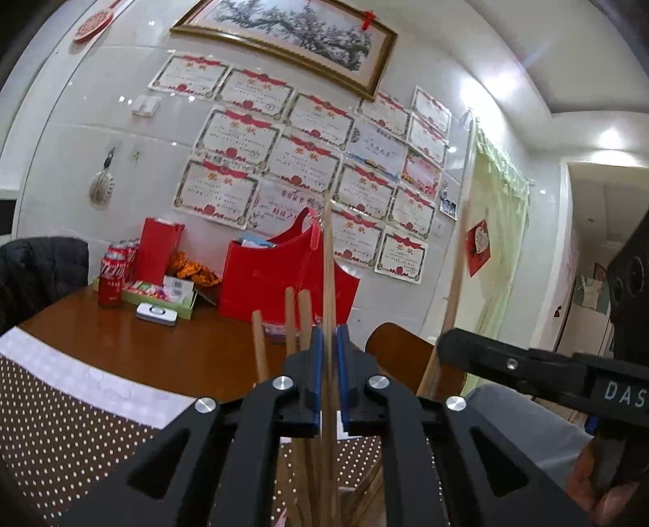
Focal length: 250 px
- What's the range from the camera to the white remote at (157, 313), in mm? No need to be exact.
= 462
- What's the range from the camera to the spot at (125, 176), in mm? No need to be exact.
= 607
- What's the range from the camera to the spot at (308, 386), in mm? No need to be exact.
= 79
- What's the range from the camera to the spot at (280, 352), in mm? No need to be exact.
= 564
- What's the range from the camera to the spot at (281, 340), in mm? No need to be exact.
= 631
